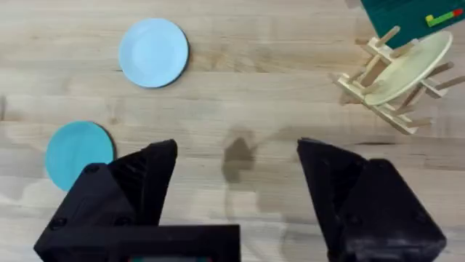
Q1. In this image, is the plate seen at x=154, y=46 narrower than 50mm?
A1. No

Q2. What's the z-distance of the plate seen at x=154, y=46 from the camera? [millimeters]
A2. About 431mm

